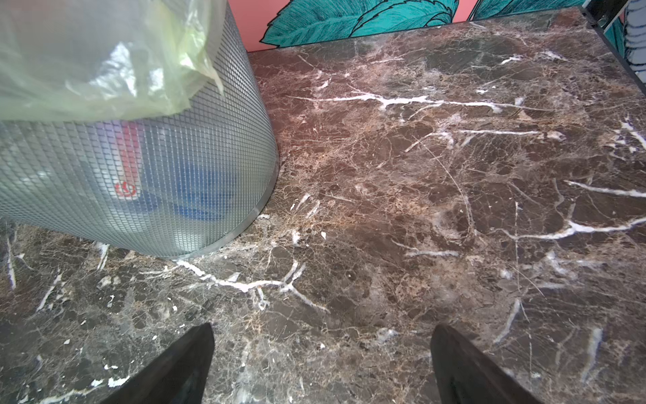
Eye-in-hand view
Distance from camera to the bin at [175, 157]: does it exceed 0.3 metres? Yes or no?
no
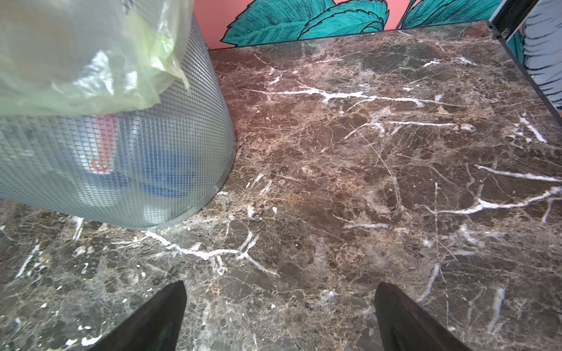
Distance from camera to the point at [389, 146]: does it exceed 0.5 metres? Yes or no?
no
